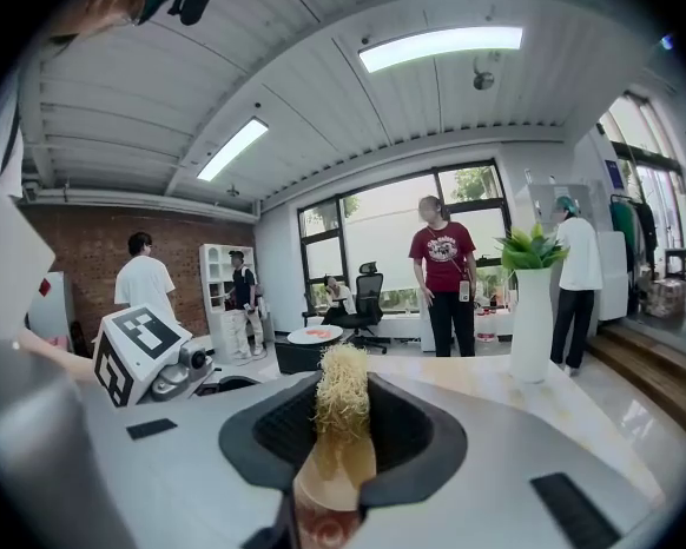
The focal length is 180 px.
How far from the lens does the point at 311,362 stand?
0.409 meters

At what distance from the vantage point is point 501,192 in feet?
6.160

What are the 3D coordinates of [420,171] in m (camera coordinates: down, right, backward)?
(-1.603, 1.173, -2.406)

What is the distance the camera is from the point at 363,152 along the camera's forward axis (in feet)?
7.736

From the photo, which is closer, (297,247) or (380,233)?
(380,233)

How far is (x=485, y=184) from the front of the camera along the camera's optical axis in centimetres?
202.4

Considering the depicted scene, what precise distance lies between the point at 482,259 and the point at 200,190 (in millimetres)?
4527

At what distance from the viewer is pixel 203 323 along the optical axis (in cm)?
250.7

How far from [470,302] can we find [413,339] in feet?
4.013

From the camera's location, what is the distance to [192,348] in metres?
0.132

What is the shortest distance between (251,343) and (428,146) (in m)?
4.189

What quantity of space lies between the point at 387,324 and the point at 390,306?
1.600ft

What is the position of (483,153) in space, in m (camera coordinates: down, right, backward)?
(-1.724, 1.942, -1.824)

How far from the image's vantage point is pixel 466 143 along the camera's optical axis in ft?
5.840

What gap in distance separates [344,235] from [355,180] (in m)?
0.910

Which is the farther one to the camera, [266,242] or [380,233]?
[266,242]

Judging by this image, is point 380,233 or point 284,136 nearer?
point 284,136

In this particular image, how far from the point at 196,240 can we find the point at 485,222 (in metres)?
4.544

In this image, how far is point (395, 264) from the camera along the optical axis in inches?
107.00

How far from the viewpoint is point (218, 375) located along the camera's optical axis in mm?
153

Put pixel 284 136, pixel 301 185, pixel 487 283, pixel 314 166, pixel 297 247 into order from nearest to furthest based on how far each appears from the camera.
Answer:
pixel 284 136
pixel 487 283
pixel 314 166
pixel 301 185
pixel 297 247

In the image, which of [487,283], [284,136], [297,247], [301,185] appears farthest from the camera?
[297,247]

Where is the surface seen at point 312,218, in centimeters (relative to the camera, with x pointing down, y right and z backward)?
(-108.2, -58.1, -334.0)
